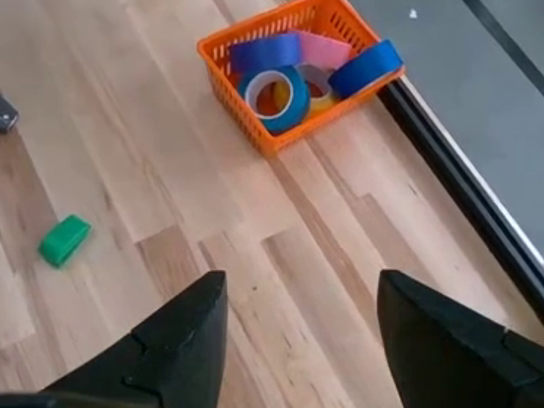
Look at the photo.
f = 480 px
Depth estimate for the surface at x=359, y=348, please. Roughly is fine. 0.38 m
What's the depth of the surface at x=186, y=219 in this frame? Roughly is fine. 0.39 m
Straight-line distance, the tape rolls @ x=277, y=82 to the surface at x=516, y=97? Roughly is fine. 1.60 m
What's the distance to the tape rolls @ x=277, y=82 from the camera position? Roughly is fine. 0.40 m
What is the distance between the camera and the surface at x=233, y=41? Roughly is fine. 0.41 m
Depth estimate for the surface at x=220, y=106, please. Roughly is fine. 0.44 m
